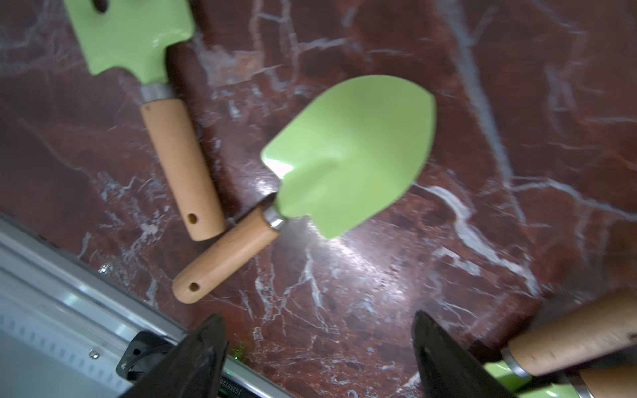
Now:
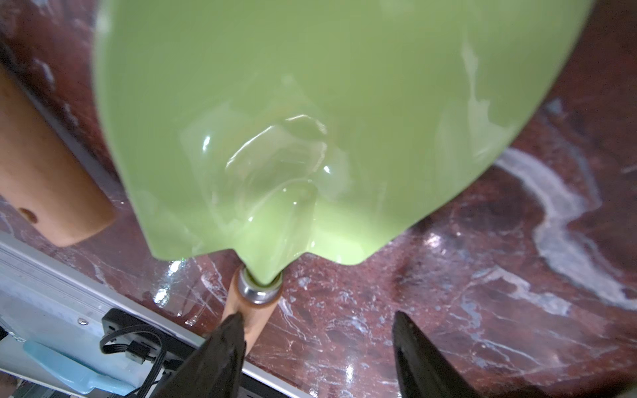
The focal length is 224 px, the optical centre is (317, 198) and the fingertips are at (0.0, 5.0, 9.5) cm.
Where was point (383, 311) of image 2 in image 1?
[386, 290]
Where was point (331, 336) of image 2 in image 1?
[348, 322]
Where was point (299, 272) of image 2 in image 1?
[334, 264]
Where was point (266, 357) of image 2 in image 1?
[287, 363]
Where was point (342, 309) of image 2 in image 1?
[359, 293]
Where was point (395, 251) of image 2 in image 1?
[393, 243]
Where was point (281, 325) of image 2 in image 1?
[309, 318]
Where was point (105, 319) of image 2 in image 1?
[134, 341]
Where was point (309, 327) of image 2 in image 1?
[332, 316]
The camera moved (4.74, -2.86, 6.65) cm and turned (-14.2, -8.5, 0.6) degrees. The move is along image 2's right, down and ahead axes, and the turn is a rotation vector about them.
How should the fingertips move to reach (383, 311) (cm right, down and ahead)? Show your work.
Match in image 1: (386, 290)
Lens distortion: small
With the camera's turn undone = (386, 290) rotated by (14.2, 8.5, -0.6) degrees = (419, 232)
Disparity in y = 232 - 311 = -79 px
Pixels from centre = 232 - 198 = 34 px
Depth = (focal length · move down - pixels from centre · move ahead) / disparity = (224 · (-2.86) - 34 · 6.65) / (-79) = (-640.64 - 226.1) / (-79) = -866.74 / (-79) = 11.0 cm
Right of the camera ≈ 3.3 cm
Down from the camera ≈ 5.3 cm
From the fingertips = (right, down, depth) - fingertips = (3.3, 5.3, 11.0) - (0.0, 5.0, 9.5) = (3.3, 0.3, 1.5) cm
Between the fingers? maybe
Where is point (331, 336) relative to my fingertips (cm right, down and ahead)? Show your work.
Match in image 1: (348, 322)
Lens distortion: small
With the camera's turn undone = (348, 322) rotated by (14.2, 8.5, -0.6) degrees = (379, 259)
Disparity in y = 259 - 336 = -77 px
Pixels from centre = 259 - 198 = 61 px
Depth = (focal length · move down - pixels from centre · move ahead) / disparity = (224 · (-2.86) - 61 · 6.65) / (-77) = (-640.64 - 405.65) / (-77) = -1046.29 / (-77) = 13.6 cm
Right of the camera ≈ 0.9 cm
Down from the camera ≈ 7.9 cm
From the fingertips = (right, down, depth) - fingertips = (0.9, 7.9, 13.6) - (0.0, 5.0, 9.5) = (0.9, 2.9, 4.1) cm
Between the fingers? no
